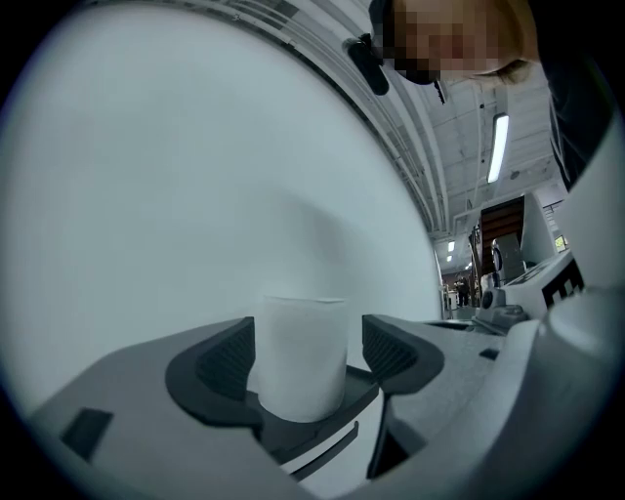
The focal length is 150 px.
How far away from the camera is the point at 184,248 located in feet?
0.404

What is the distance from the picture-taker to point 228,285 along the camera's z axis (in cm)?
14.8

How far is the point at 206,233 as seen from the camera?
0.472ft

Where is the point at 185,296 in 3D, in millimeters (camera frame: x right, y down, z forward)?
(-122, 46, 114)

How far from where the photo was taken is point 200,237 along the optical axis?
0.138 meters

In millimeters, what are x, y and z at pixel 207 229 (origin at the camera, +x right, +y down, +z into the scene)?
(-116, -22, 145)

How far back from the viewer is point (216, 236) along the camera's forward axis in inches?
5.96

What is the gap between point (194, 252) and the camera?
5.15 inches

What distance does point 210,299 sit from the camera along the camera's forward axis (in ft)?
0.430

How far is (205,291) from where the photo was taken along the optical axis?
130mm

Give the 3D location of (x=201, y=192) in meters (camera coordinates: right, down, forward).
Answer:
(-0.130, -0.067, 0.147)

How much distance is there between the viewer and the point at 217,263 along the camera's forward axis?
5.75 inches
